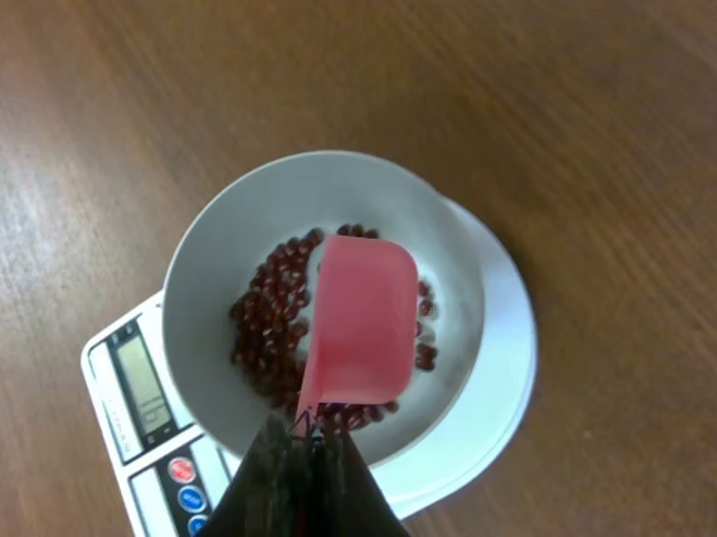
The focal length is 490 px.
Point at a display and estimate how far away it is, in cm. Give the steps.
Pixel: (153, 410)
Opposite edges: (128, 341), (157, 427)
Apparent size = sqrt((157 - 128)**2 + (427 - 341)**2) = 91 px
Real size ~ 4.9 cm
Distance = focal length * real size / apparent size = 490 * 4.9 / 91 = 26.4 cm
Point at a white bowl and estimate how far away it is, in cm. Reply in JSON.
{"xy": [321, 188], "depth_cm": 20.7}
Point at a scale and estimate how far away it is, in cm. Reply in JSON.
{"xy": [175, 470], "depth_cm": 23.9}
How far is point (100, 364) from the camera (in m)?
0.268
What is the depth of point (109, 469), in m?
0.268
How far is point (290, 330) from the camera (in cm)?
21.7
